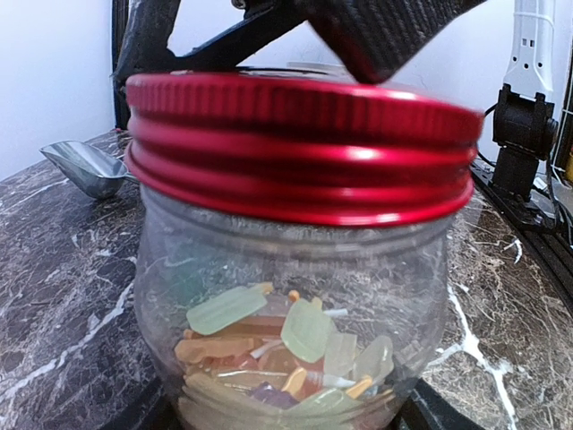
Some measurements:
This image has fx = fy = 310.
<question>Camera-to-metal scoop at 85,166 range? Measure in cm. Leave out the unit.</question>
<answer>27.0</answer>
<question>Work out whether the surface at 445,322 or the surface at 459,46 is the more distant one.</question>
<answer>surface at 459,46</answer>
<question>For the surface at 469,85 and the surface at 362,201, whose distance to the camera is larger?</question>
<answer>surface at 469,85</answer>
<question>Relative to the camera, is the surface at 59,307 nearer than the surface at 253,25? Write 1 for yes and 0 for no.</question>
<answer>0</answer>
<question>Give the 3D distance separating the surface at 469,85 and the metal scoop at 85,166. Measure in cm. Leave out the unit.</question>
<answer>63.9</answer>
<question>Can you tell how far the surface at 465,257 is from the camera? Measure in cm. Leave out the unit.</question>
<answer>23.1</answer>
